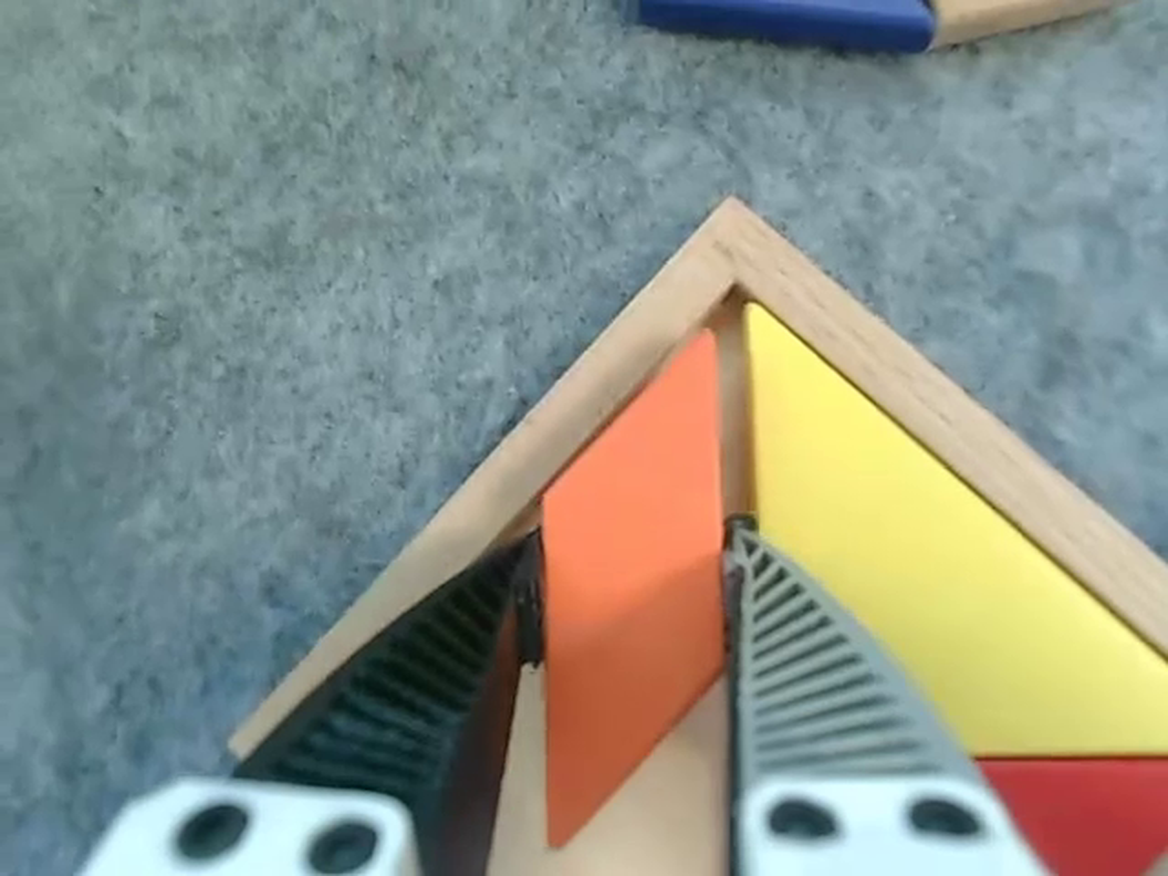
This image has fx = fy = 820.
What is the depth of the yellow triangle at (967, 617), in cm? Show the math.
Real size ≈ 7.0 cm
Edges: (754, 428), (1123, 755)
Size in the image = √((1123 - 754)² + (755 - 428)²) = 493 px
Distance from the camera = focal length · real size / size in the image = 820 · 7.0 / 493 = 11.6 cm
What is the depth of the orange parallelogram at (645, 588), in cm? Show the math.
Real size ≈ 2.6 cm
Edges: (542, 588), (719, 588)
Size in the image = 719 - 542 = 177 px
Distance from the camera = focal length · real size / size in the image = 820 · 2.6 / 177 = 12.0 cm
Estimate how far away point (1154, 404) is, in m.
0.131
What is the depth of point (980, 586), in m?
0.123
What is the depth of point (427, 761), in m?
0.085
